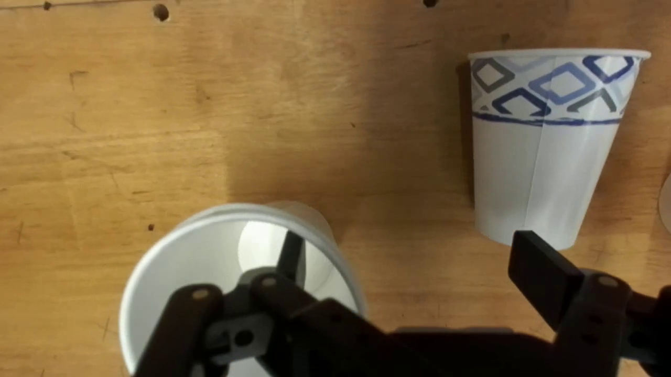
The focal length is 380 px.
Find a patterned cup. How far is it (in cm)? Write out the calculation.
Location: (525, 173)
Endpoints: (559, 48), (562, 249)
Span in the image = sqrt((562 - 559)**2 + (249 - 48)**2) = 201 px
Physical span ~ 9.7 cm
Depth = focal length * physical span / span in the image = 380 * 9.7 / 201 = 18.3 cm
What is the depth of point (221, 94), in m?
0.24
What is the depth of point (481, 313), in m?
0.26
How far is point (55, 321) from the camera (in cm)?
27.3
